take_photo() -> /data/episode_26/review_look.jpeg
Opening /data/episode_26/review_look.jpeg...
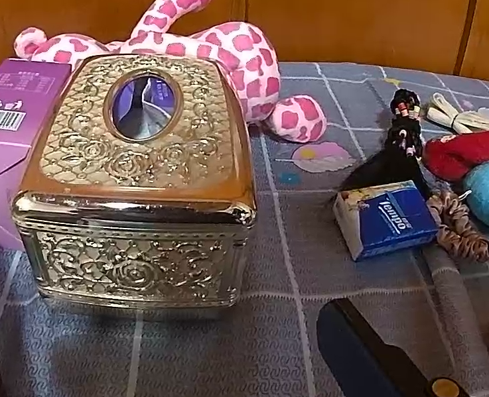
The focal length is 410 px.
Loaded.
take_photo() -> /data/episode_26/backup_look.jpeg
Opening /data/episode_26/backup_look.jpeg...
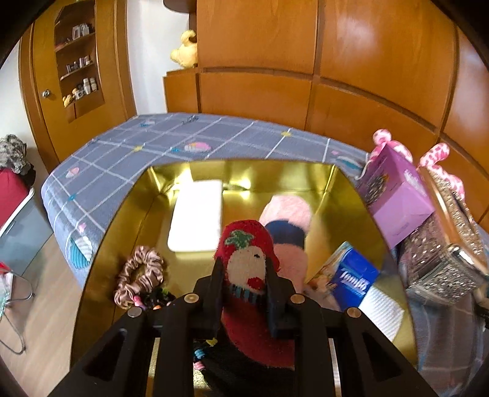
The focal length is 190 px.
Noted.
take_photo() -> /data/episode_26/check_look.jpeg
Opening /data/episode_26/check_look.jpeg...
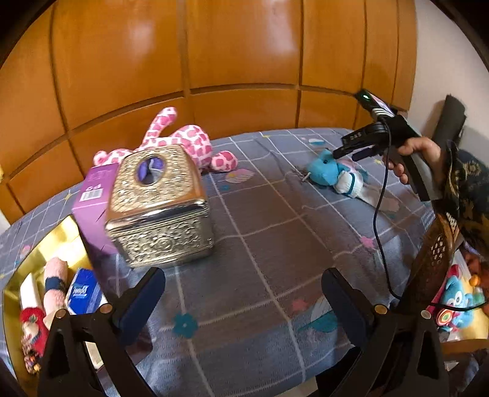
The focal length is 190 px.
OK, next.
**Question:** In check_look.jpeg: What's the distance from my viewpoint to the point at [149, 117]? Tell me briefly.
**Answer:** Depth: 43.5cm.

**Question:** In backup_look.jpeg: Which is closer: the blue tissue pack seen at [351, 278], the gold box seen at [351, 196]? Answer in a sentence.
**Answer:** It's the blue tissue pack.

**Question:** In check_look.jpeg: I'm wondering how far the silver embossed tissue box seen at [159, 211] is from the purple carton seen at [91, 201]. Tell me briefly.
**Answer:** 11.6cm

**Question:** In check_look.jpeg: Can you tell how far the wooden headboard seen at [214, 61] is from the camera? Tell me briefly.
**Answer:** Depth: 39.7cm.

